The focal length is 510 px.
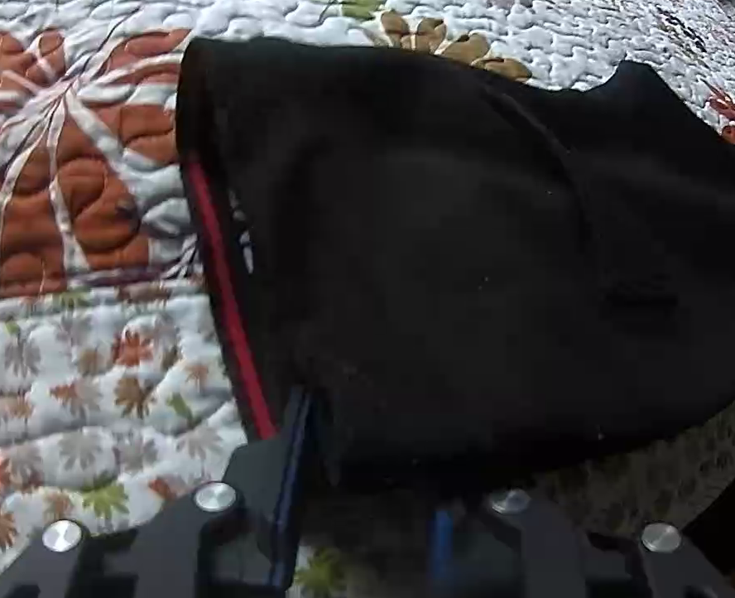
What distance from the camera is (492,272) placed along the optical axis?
163 mm

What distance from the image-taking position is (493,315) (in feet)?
0.508

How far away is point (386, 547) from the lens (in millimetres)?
140

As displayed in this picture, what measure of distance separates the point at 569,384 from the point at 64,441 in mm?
159

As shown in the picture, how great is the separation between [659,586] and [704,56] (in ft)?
2.235

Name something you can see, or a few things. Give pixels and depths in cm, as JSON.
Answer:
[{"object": "flowered quilt", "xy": [28, 151], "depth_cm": 16.0}]

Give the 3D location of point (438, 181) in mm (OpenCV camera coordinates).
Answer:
(25, -41, 174)

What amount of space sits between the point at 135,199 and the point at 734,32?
3.359 ft

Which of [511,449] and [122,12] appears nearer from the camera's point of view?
[511,449]

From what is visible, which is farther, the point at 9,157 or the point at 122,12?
the point at 122,12

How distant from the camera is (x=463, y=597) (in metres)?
0.072

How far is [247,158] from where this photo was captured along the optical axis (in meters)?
0.156

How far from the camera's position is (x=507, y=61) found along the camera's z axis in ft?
0.974

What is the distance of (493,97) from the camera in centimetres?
20.0

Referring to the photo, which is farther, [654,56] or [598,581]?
[654,56]

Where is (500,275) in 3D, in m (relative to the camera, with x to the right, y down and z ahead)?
(0.044, -0.008, 0.163)

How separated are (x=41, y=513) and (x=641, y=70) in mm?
389

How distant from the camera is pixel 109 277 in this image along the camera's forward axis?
0.500 ft
